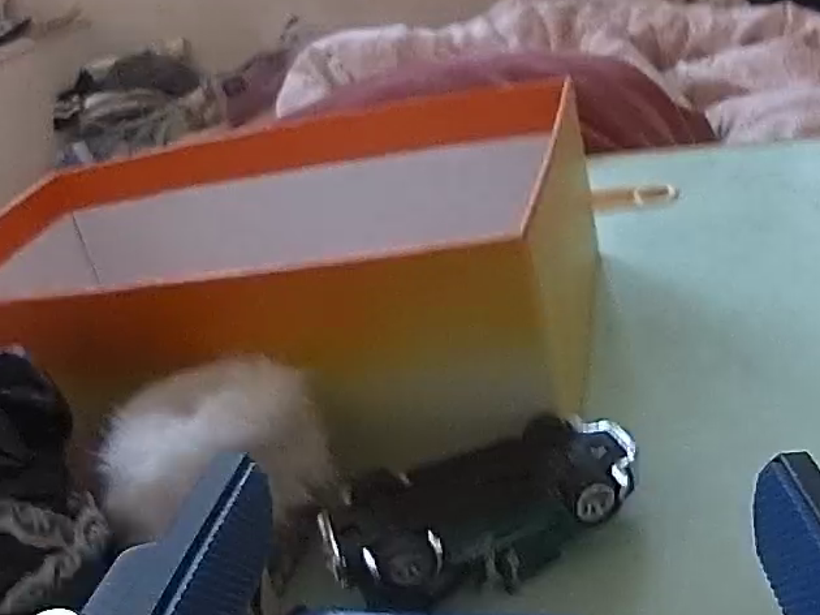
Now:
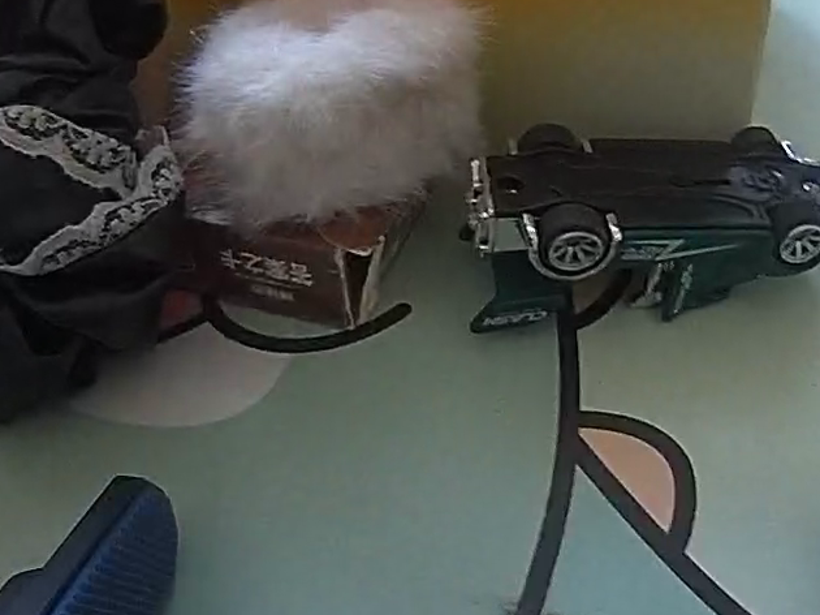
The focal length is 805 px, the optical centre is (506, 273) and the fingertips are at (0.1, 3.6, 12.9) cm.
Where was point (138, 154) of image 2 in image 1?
[71, 517]
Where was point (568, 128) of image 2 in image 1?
[388, 468]
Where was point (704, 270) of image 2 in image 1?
[526, 548]
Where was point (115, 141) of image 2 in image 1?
[51, 512]
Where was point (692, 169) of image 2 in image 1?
[497, 468]
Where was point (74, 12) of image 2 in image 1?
[1, 427]
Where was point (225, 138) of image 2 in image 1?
[128, 506]
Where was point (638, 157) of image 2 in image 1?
[450, 473]
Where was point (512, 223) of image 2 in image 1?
[355, 556]
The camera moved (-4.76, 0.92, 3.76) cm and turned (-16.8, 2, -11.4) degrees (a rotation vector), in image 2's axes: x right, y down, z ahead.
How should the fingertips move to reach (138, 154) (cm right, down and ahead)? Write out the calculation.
Match in image 1: (71, 517)
Lens distortion: too large to triangulate
Depth by eye: about 13.4 cm
Right of the camera: about -6.7 cm
Down from the camera: about -2.2 cm
From the fingertips = (right, down, depth) - fingertips = (-6.7, -2.2, 13.4) - (0.1, 3.6, 12.9) = (-6.8, -5.8, 0.5) cm
Is that point where the fingertips would close? no
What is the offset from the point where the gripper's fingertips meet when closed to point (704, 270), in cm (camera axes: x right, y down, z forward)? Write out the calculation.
Match in image 1: (526, 548)
Lens distortion: small
Corrected for the turn = (526, 548) rotated by (16.8, -2, 11.4) degrees = (468, 299)
Disparity in x = 468 - 704 = -236 px
Pixels from centre = 468 - 506 = -38 px
Depth = (focal length * move right - pixels from centre * move ahead) / disparity = (805 * (-4.76) - (-38) * 3.76) / (-236) = (-3831.8 - (-142.88)) / (-236) = -3688.92 / (-236) = 15.6 cm
Right of the camera = (x - centre x) * depth / focal length = (704 - 506) * 15.6 / 805 = 3.8 cm
Down from the camera = (y - centre y) * depth / focal length = (270 - 273) * 15.6 / 805 = -0.1 cm
From the fingertips = (right, down, depth) - fingertips = (3.8, -0.1, 15.6) - (0.1, 3.6, 12.9) = (3.7, -3.7, 2.7) cm
Is that point where the fingertips would close? no
